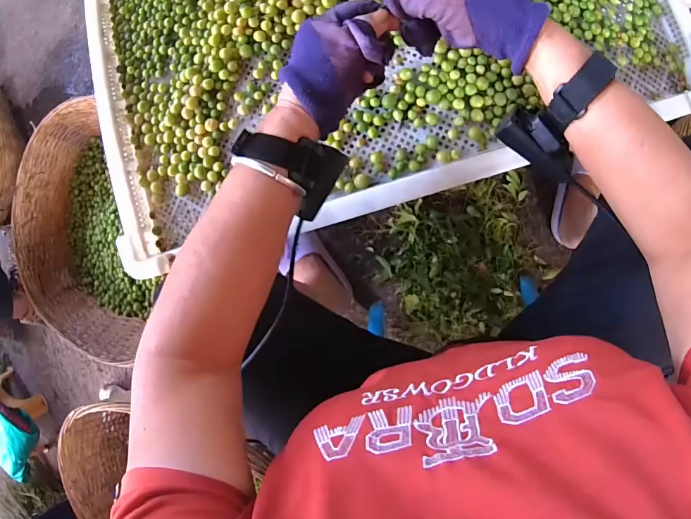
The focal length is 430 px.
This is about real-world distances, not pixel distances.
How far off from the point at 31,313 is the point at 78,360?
0.185 m

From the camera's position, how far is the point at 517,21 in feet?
0.839

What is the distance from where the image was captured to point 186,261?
0.993 ft

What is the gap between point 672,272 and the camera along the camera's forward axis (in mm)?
249

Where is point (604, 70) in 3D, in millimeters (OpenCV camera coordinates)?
(187, -127, 245)

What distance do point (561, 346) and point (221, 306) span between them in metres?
0.237

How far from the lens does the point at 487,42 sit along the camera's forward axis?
284 mm

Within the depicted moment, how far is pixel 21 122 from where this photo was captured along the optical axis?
0.964m

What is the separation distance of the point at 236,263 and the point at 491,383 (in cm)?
19.4

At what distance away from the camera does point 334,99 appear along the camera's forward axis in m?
0.323

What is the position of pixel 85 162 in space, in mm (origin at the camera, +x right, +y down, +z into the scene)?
(-597, -209, 844)

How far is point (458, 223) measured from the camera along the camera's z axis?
764 mm

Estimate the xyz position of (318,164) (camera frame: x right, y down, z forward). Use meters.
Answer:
(-0.022, -0.077, 0.349)

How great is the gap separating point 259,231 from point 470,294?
0.556 meters

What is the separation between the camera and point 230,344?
0.313m

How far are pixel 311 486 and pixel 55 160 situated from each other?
0.952m

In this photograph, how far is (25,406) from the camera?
1.007 meters
